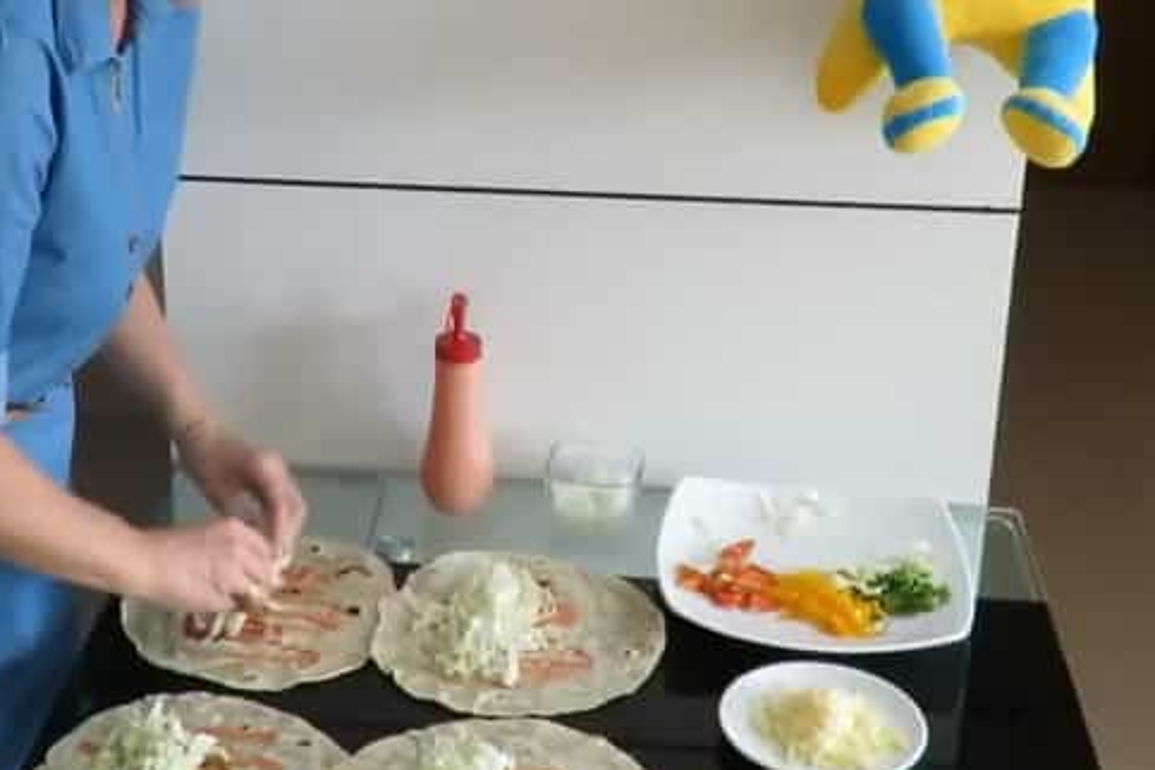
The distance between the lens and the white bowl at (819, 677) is 2.4 meters.
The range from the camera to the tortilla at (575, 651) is 2.5 meters.
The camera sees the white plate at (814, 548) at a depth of 2.6 meters.
